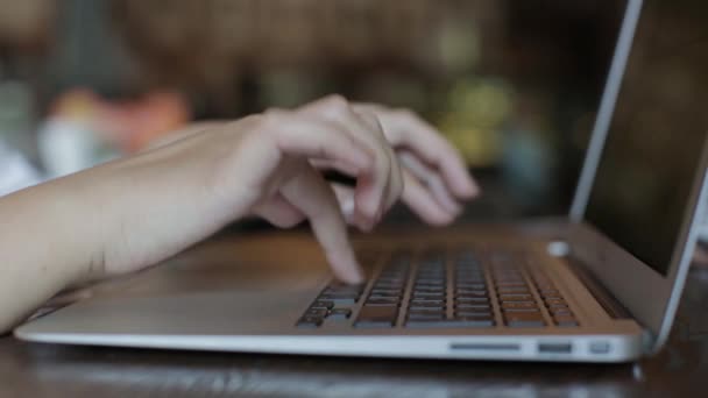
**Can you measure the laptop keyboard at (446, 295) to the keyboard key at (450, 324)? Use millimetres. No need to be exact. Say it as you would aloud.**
Fifty-seven millimetres.

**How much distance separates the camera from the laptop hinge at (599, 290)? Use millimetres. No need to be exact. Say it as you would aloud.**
Four hundred eighty-five millimetres.

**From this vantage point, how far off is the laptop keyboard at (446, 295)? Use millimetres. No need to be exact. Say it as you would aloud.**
Four hundred sixty-six millimetres.

